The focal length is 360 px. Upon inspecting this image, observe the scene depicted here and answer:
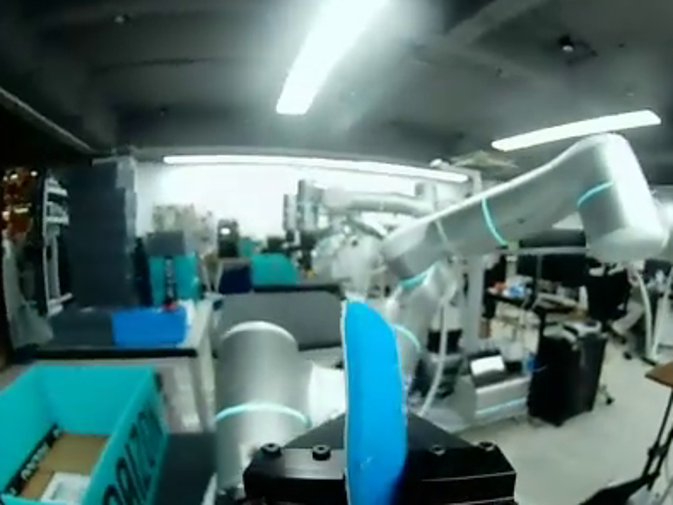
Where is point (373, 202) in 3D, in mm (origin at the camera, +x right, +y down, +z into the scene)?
(161, -225, 1597)

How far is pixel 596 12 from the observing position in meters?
1.731

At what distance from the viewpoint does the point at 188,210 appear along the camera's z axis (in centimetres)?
469.2

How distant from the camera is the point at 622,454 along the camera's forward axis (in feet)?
4.231

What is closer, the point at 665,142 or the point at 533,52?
the point at 533,52

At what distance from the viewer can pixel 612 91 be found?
2.702 metres

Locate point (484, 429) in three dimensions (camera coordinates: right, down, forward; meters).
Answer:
(0.877, 1.061, 1.858)

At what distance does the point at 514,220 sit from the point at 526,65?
323.4 centimetres

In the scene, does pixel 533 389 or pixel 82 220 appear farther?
pixel 533 389

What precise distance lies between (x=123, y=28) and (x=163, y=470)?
338.7 centimetres

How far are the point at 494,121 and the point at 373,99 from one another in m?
1.806

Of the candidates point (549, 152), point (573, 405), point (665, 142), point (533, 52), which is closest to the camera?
point (573, 405)

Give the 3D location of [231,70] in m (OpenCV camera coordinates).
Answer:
(-1.141, -1.924, 3.365)

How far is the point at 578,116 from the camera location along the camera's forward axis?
353.4 centimetres

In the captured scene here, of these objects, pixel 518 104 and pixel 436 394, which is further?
pixel 518 104

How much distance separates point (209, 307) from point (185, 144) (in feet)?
11.489

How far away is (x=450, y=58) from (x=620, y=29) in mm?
1636

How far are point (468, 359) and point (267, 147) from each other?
406.0 centimetres

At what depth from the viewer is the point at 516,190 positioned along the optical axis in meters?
0.536

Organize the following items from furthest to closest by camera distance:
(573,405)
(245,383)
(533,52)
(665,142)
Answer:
1. (665,142)
2. (533,52)
3. (573,405)
4. (245,383)

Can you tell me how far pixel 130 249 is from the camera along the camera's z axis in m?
1.590

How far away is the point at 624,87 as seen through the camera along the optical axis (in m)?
2.553

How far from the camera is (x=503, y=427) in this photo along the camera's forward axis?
6.072 ft
